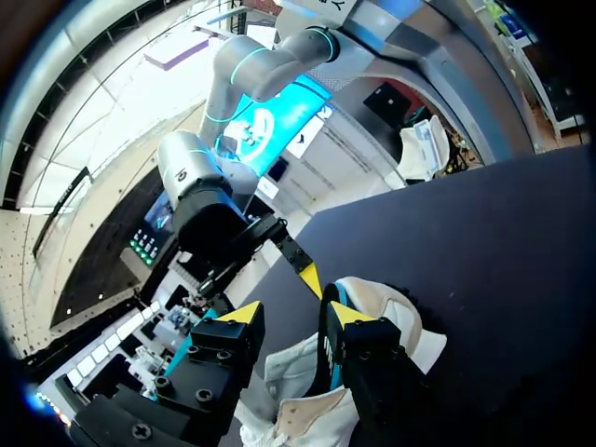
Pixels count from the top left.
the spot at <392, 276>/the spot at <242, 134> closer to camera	the spot at <392, 276>
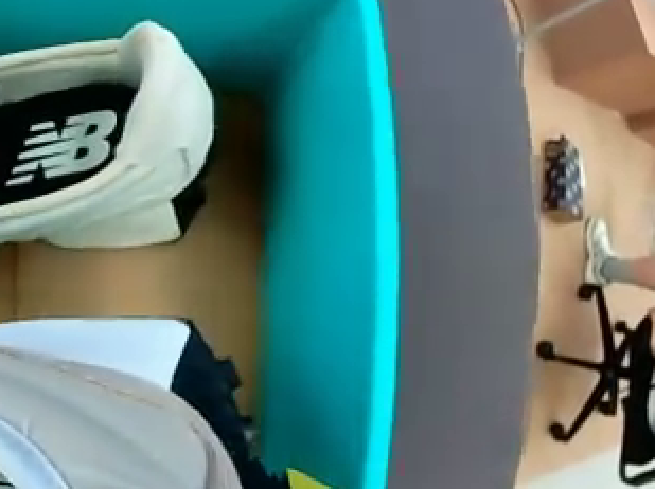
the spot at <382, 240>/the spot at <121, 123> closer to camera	the spot at <382, 240>
